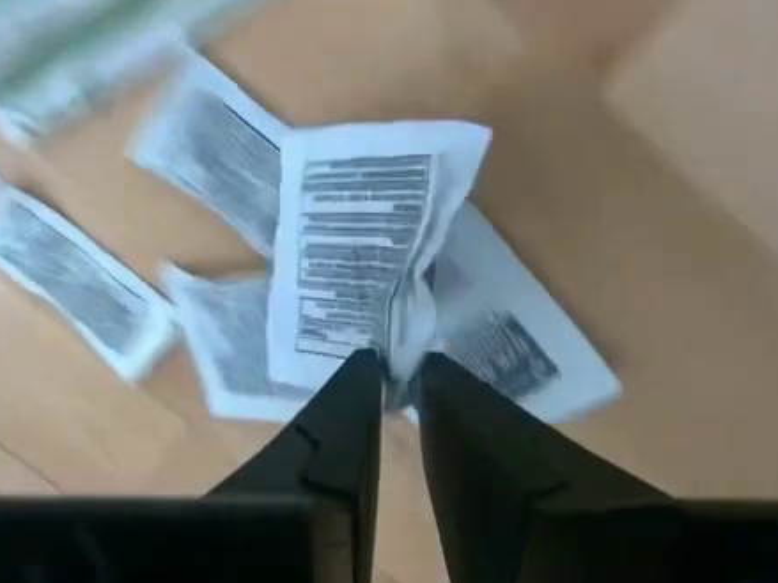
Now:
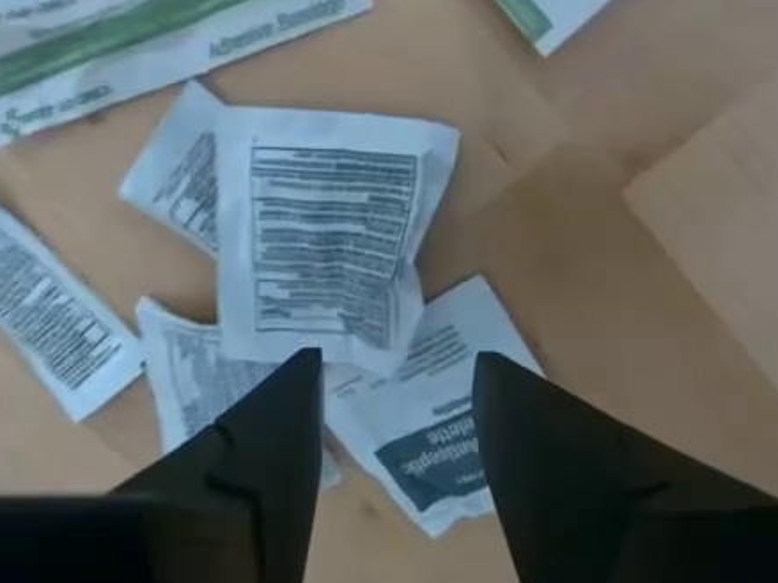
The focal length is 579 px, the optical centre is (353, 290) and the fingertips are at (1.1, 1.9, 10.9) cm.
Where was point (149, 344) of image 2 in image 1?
[181, 309]
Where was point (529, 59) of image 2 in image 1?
out of view
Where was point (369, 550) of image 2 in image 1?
[405, 482]
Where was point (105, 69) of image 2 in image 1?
[96, 62]
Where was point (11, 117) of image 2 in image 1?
[28, 118]
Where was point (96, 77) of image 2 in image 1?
[90, 70]
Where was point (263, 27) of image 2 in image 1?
[225, 0]
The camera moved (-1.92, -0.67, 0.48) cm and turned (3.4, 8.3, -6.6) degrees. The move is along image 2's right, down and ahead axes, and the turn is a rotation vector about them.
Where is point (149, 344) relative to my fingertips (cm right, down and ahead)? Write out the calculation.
In image 1: (181, 309)
Lens distortion: small
Corrected for the turn = (181, 309) rotated by (-3.4, -8.3, 6.6) degrees = (81, 319)
Parallax in x = 81 − 149 = -68 px
Pixels from centre = 81 − 353 = -272 px
Depth = (focal length × move right − pixels from centre × move ahead) ÷ parallax = (579 × (-1.92) − (-272) × 0.48) ÷ (-68) = (-1111.68 − (-130.56)) ÷ (-68) = -981.12 ÷ (-68) = 14.4 cm
Right of the camera = (x − centre x) × depth ÷ focal length = (149 − 353) × 14.4 ÷ 579 = -5.1 cm
Down from the camera = (y − centre y) × depth ÷ focal length = (344 − 290) × 14.4 ÷ 579 = 1.3 cm
From the fingertips = (right, down, depth) − fingertips = (-5.1, 1.3, 14.4) − (1.1, 1.9, 10.9) = (-6.2, -0.6, 3.5) cm
Between the fingers? no
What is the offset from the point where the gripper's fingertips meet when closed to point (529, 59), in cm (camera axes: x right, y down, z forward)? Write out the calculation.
In image 1: out of view, so can't triangulate
Depth ≈ 10.7 cm
Right of the camera = (x − centre x) × depth ÷ focal length = (529 − 353) × 10.7 ÷ 579 = 3.3 cm
Down from the camera = (y − centre y) × depth ÷ focal length = (59 − 290) × 10.7 ÷ 579 = -4.3 cm
From the fingertips = (right, down, depth) − fingertips = (3.3, -4.3, 10.7) − (1.1, 1.9, 10.9) = (2.2, -6.2, -0.2) cm
Between the fingers? no
